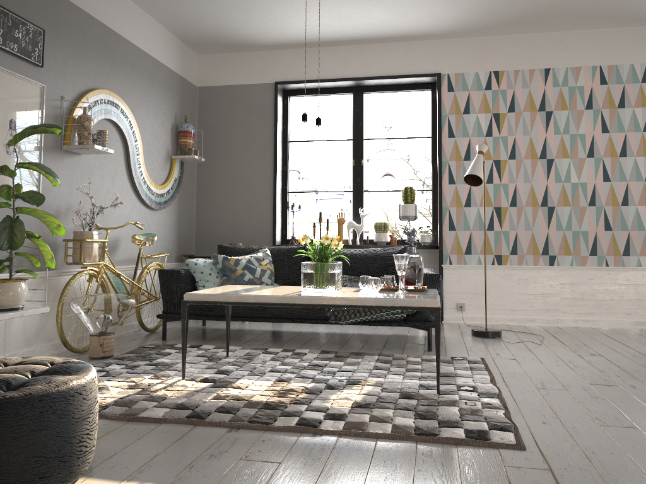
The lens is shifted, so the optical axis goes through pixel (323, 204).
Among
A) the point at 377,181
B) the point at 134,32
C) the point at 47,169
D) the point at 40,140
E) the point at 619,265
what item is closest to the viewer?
the point at 47,169

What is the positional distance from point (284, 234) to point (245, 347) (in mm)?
2211

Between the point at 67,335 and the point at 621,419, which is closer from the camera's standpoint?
the point at 621,419

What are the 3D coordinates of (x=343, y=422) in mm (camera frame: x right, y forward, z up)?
(89, 2423, -950)

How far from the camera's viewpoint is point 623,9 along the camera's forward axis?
5.21 m

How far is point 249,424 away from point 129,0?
411 cm

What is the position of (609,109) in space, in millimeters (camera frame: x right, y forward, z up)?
(2872, 5603, 944)

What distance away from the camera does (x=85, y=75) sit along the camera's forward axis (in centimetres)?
440

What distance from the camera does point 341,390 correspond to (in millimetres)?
2958

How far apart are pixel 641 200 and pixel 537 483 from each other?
4.46m

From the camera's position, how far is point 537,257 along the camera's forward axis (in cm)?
563

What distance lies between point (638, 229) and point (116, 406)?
197 inches

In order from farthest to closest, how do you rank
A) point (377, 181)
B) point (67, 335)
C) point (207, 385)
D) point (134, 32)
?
point (377, 181) > point (134, 32) > point (67, 335) > point (207, 385)

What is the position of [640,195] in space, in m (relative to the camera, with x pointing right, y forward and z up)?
(3.12, 5.49, 0.08)

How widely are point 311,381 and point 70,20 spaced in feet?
10.5

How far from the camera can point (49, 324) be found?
13.0ft

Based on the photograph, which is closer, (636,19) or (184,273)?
(184,273)

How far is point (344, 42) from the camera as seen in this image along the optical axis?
6090 mm

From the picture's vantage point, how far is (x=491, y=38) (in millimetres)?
5882

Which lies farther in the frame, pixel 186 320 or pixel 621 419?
pixel 186 320

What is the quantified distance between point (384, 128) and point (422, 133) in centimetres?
253

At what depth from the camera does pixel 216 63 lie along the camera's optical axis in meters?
6.47

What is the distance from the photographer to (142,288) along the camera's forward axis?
479 cm
